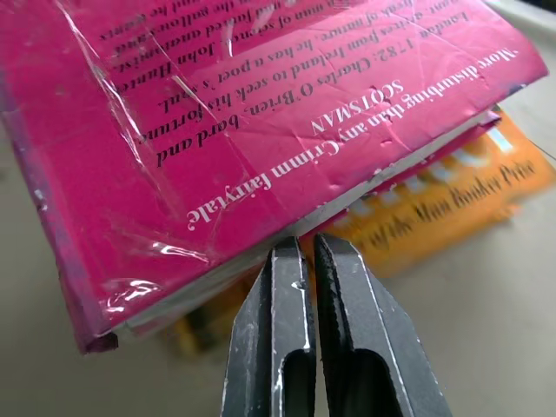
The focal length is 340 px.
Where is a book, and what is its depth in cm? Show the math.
Pixel: (189, 134)
Opposite edges: (29, 186), (510, 27)
Size in the image = sqrt((510 - 29)^2 + (186 - 27)^2) = 507 px
True size: about 15.8 cm
Depth = focal length * true size / size in the image = 340 * 15.8 / 507 = 10.6 cm
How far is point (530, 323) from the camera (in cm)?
12.4
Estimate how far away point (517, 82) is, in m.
0.11
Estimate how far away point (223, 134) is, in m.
0.10
